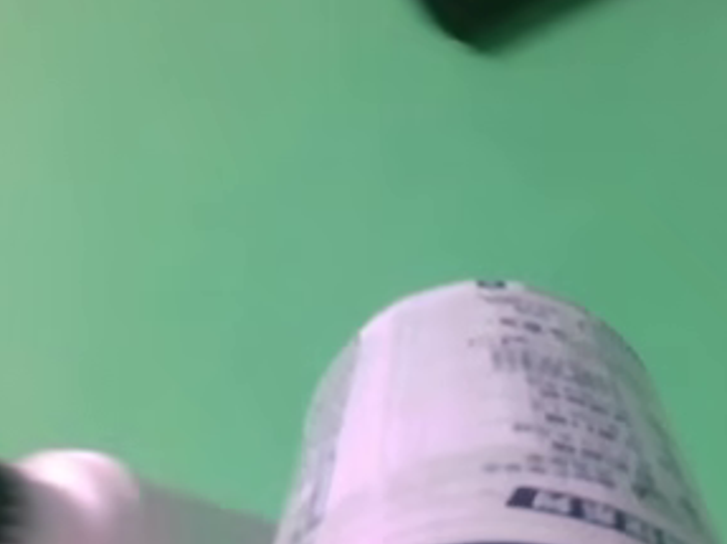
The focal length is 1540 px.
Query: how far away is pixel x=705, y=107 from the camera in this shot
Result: around 18 inches
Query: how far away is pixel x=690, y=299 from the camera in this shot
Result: around 17 inches
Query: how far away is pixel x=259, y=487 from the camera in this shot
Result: around 19 inches
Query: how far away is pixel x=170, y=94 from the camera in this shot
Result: around 23 inches
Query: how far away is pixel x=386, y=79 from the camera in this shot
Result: around 20 inches
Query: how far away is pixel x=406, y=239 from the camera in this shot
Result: around 19 inches
